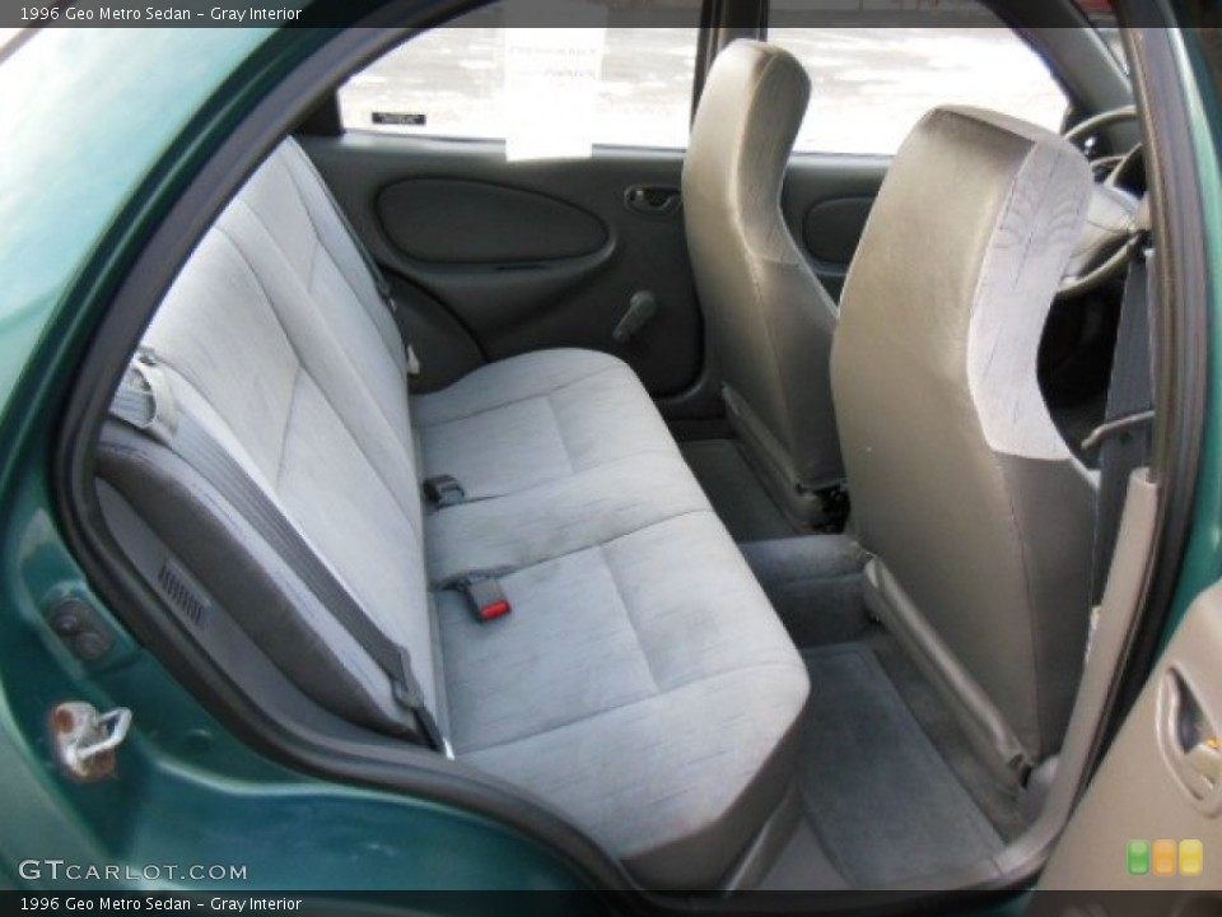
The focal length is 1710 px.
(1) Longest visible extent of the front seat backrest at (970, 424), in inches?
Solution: 28.5 inches
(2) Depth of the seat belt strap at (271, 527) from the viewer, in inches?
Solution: 66.0 inches
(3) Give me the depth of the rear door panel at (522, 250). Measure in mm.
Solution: 2980 millimeters
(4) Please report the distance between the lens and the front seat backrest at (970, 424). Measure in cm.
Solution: 180.5 centimeters
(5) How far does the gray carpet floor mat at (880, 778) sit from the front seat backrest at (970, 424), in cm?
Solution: 55.1 centimeters
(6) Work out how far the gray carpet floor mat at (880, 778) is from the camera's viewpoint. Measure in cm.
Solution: 213.9 centimeters
